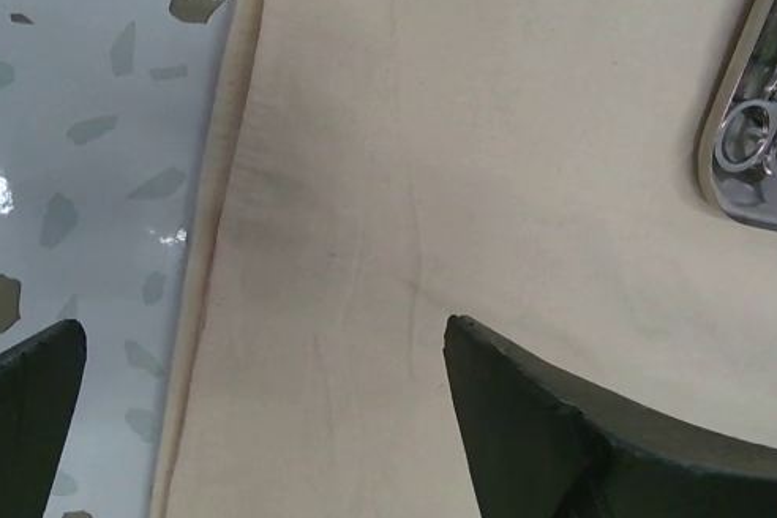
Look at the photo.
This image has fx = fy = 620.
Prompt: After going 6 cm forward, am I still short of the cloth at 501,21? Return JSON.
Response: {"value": true}

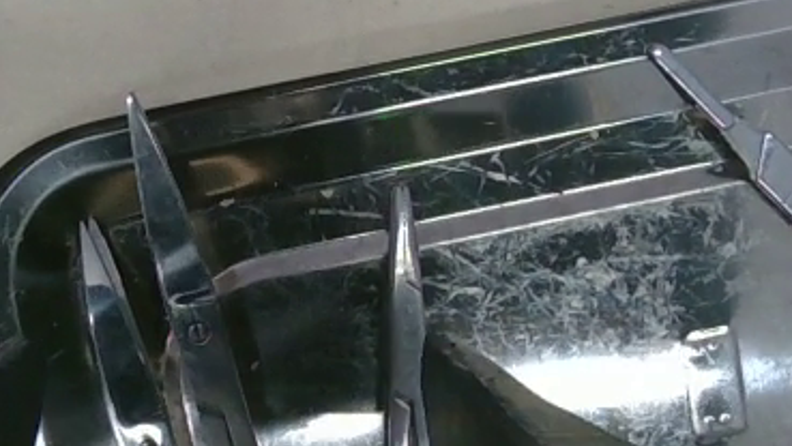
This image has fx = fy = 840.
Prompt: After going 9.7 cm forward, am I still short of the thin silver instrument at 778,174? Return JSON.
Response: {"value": false}

